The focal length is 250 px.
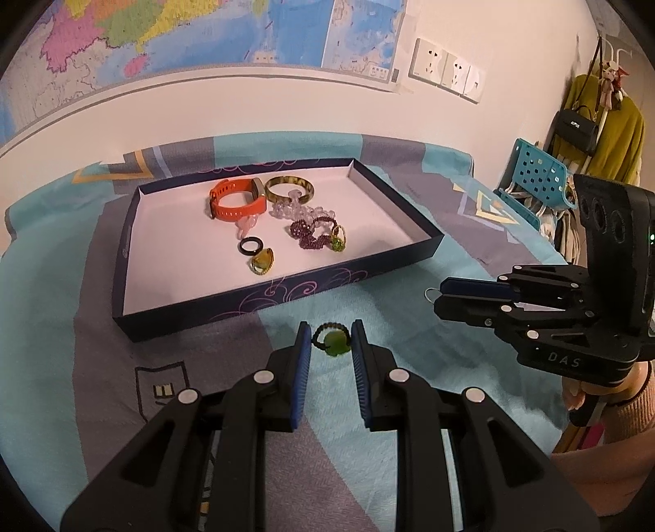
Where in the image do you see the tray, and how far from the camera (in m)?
(283, 287), 0.174 m

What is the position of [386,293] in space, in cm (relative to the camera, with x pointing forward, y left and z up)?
(21.6, -5.0, -2.5)

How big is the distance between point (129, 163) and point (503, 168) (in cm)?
105.7

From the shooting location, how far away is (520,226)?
0.387m

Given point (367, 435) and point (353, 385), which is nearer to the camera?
point (367, 435)

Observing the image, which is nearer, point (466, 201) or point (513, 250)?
point (513, 250)

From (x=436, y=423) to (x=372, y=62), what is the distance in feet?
1.557

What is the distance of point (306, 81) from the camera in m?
0.313

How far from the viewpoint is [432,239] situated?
9.13 inches

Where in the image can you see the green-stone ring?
(334, 344)

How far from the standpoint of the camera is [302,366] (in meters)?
0.090

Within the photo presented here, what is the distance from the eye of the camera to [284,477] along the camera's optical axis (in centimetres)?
10.2

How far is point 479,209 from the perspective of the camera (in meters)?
0.391

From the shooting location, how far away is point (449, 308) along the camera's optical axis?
15.2 centimetres

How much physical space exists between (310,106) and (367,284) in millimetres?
309

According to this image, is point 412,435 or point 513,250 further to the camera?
point 513,250

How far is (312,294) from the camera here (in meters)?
0.198

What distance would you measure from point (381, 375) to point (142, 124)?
1.325 ft

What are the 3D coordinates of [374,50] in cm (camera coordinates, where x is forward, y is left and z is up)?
(30.5, -7.6, 36.2)
